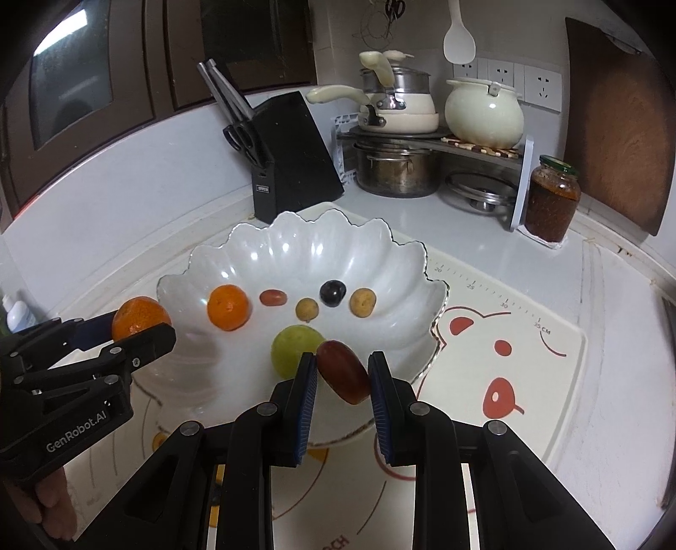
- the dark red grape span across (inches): 0.7
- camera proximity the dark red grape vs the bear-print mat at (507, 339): dark red grape
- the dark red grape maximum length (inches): 1.3
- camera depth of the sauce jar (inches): 12.0
